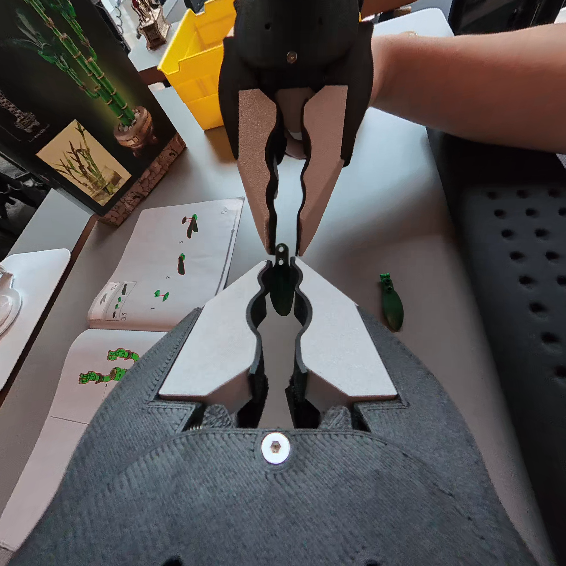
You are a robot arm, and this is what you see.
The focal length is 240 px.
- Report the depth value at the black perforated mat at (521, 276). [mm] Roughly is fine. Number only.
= 180
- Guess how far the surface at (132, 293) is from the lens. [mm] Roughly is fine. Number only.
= 296
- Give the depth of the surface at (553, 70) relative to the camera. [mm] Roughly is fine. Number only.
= 181
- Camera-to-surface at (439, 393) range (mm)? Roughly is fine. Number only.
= 64
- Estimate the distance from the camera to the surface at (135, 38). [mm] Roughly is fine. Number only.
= 3211
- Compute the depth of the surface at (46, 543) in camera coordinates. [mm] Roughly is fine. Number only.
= 41
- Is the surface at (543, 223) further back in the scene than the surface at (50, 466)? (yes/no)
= no
